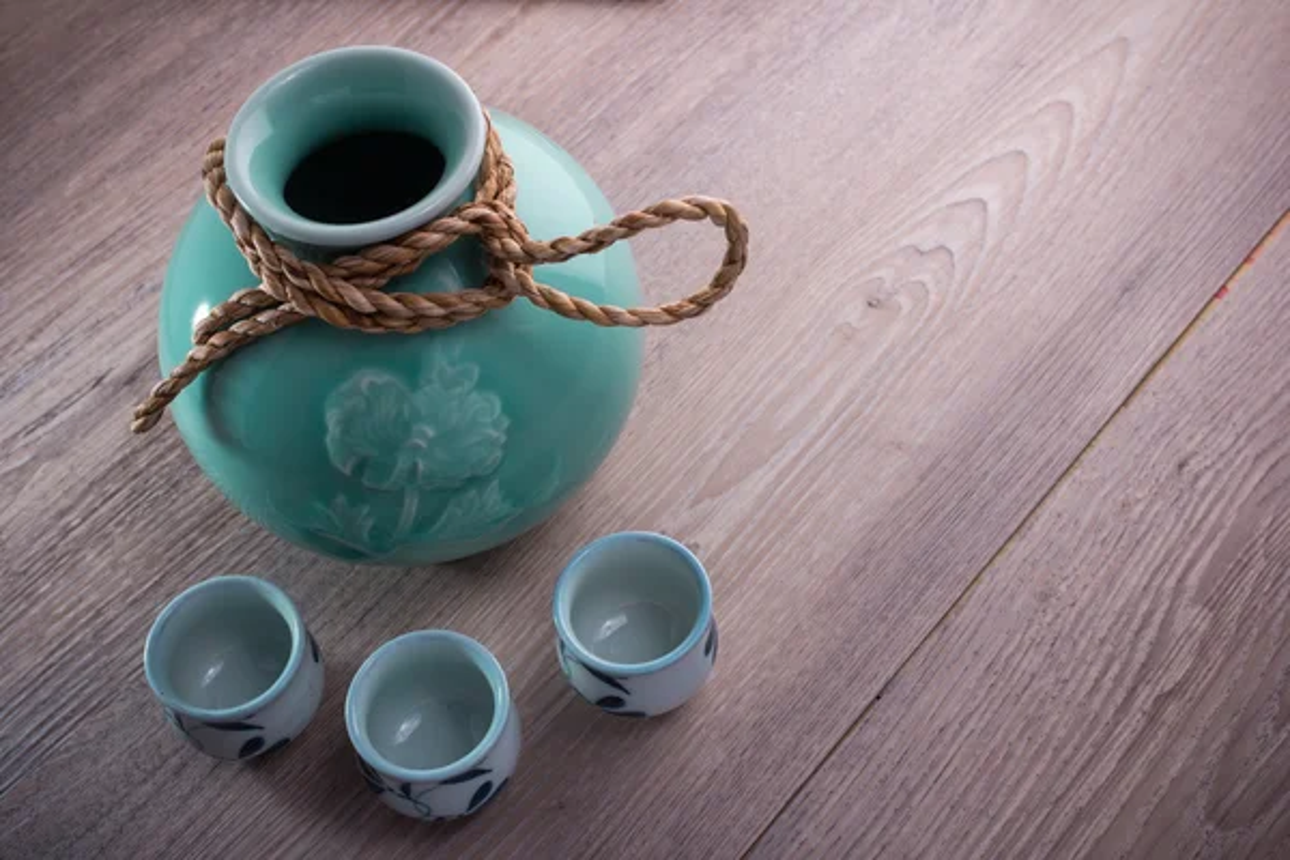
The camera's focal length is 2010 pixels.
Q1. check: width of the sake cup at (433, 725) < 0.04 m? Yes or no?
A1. no

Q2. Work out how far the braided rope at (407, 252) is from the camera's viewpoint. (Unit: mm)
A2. 478 mm

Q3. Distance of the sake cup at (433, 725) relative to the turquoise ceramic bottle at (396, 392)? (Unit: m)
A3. 0.107 m

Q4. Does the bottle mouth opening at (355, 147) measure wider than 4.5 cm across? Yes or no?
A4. yes

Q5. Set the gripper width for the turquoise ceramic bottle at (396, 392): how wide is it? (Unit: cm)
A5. 12.2 cm

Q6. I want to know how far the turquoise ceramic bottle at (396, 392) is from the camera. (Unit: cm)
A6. 49.9 cm

